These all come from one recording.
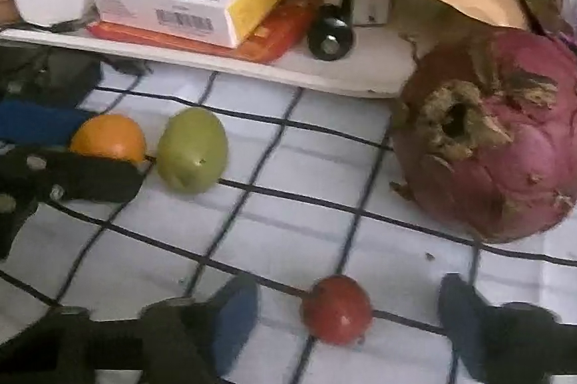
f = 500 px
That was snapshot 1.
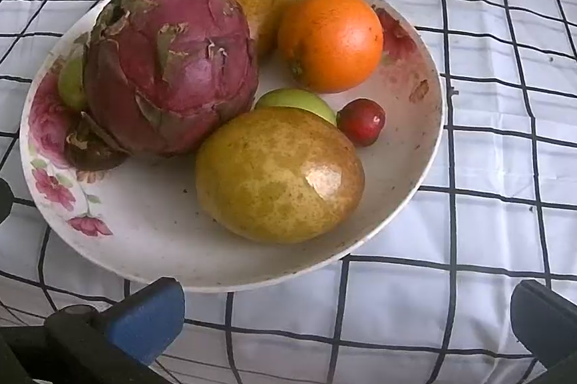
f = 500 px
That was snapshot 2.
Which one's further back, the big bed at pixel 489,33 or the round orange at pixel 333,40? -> The big bed sits farther back.
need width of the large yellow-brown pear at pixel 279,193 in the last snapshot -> That'd be about 5.8 cm.
